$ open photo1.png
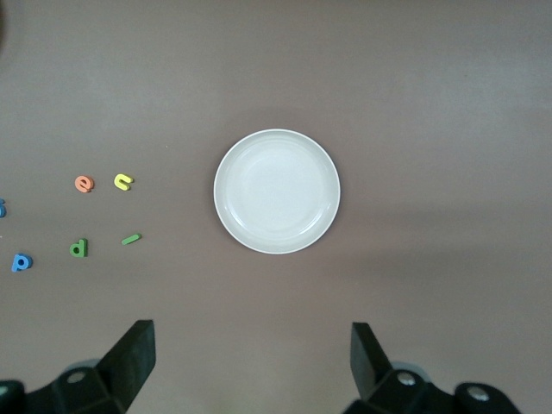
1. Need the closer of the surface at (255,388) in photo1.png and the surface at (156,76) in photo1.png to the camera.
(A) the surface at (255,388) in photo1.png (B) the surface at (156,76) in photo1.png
(B) the surface at (156,76) in photo1.png
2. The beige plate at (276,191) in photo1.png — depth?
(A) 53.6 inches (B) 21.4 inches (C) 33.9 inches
(B) 21.4 inches
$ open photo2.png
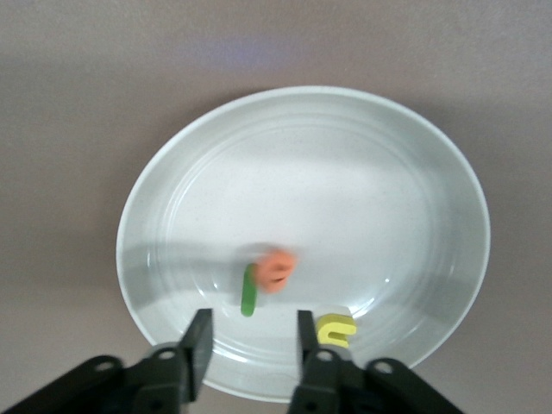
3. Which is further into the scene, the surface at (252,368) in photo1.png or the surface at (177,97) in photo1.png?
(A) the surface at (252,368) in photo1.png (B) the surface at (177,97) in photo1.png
(A) the surface at (252,368) in photo1.png
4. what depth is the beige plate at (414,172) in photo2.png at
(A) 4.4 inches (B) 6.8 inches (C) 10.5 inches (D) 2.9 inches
(B) 6.8 inches
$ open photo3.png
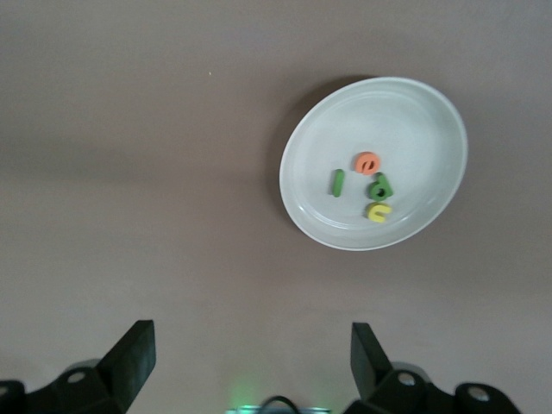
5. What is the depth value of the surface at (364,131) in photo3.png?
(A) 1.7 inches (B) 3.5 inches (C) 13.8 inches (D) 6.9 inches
(C) 13.8 inches
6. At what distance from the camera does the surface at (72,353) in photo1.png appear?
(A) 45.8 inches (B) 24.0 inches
(B) 24.0 inches
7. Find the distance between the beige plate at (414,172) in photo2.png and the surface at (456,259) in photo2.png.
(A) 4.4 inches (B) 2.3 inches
(B) 2.3 inches
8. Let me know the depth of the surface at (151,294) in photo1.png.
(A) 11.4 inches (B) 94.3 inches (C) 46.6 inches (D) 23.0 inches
(D) 23.0 inches
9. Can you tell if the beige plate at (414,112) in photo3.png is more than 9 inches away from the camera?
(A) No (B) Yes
(B) Yes
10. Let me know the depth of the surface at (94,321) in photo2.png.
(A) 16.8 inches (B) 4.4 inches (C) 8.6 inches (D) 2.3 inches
(C) 8.6 inches
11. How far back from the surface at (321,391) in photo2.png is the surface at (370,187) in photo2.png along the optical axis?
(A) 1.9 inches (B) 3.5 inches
(B) 3.5 inches
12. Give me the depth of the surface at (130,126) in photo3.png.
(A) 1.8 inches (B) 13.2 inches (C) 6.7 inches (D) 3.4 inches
(B) 13.2 inches
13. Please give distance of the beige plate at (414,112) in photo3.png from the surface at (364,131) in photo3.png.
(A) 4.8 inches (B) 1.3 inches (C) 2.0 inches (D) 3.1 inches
(C) 2.0 inches
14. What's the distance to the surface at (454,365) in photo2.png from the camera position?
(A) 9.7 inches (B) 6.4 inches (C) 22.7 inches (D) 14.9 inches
(A) 9.7 inches
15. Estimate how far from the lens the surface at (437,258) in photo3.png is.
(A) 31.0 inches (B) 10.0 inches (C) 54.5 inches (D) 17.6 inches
(D) 17.6 inches
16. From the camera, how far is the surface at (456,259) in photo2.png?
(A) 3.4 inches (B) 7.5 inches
(B) 7.5 inches
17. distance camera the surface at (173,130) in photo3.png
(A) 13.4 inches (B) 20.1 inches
(A) 13.4 inches
